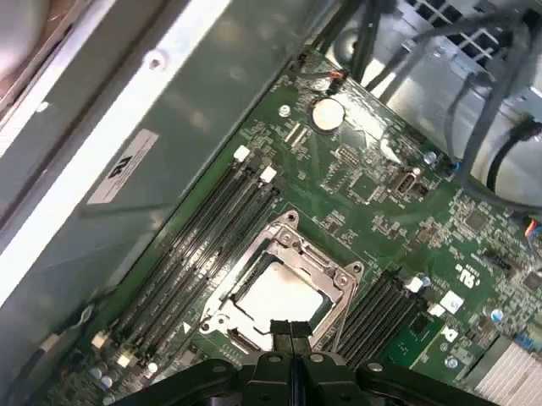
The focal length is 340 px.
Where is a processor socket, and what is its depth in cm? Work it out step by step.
Pixel: (283, 279)
Endpoints: (242, 348), (318, 249)
Size in pixels = sqrt((318 - 242)**2 + (348 - 249)**2) = 125 px
True size ~ 8.5 cm
Depth = focal length * true size / size in pixels = 340 * 8.5 / 125 = 23.1 cm
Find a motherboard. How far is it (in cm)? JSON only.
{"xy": [328, 215], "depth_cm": 22.6}
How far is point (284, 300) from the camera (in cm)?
22.0
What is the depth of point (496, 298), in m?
0.230
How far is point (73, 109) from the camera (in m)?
0.071
